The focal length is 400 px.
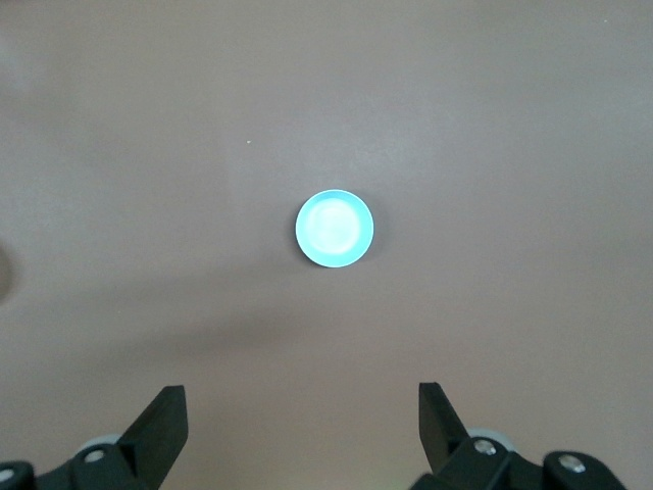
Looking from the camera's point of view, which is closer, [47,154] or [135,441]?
[135,441]

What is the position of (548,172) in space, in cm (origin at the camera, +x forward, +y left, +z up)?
(66.3, -37.1, 12.6)

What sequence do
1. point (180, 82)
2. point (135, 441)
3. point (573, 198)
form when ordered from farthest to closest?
point (573, 198) → point (180, 82) → point (135, 441)

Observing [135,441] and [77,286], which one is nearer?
[135,441]

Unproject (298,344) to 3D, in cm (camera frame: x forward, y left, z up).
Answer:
(67.1, 5.2, -16.6)

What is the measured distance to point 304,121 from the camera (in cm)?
62.8

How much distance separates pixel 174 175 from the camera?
2.051 feet

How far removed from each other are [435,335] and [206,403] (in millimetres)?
411

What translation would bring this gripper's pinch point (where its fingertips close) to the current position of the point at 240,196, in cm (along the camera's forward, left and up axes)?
(47.2, 13.2, 14.0)

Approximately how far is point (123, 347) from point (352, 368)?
0.386 metres

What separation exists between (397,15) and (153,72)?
1.282 ft

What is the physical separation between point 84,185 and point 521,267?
2.412ft

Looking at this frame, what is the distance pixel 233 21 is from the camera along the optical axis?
0.603 meters

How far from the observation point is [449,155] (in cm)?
64.9

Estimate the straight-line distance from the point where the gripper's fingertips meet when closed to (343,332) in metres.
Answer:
0.518

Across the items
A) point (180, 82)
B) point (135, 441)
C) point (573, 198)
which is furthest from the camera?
point (573, 198)

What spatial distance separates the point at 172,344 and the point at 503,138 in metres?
0.649

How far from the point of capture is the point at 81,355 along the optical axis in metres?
0.650

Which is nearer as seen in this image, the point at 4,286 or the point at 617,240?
the point at 4,286

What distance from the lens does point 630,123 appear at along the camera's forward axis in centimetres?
66.1

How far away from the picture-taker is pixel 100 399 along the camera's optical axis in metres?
0.661

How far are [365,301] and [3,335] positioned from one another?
1.955 ft

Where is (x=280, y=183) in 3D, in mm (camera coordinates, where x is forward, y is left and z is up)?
(637, 79, 102)

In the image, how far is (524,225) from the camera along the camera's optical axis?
2.202ft

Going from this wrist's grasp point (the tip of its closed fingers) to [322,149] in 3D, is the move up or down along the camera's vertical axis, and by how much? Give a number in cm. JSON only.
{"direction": "up", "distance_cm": 21.6}

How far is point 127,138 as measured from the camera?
614 millimetres

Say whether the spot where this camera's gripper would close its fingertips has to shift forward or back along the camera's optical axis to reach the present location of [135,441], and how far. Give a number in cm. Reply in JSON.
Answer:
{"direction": "back", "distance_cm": 5.0}
